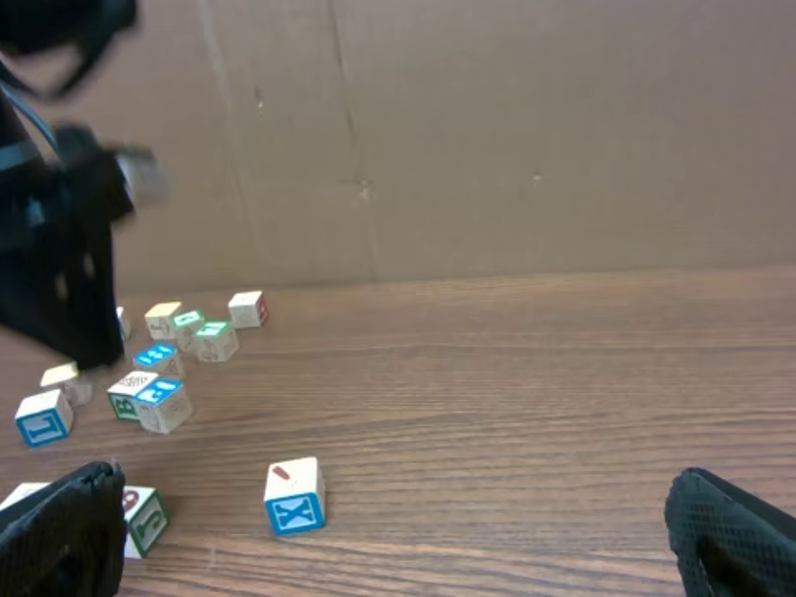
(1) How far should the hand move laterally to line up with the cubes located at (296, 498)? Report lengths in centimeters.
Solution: 6.9 centimetres left
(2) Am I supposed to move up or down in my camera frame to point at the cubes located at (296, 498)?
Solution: down
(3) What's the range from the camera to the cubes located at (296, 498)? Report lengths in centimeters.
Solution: around 31.3 centimetres
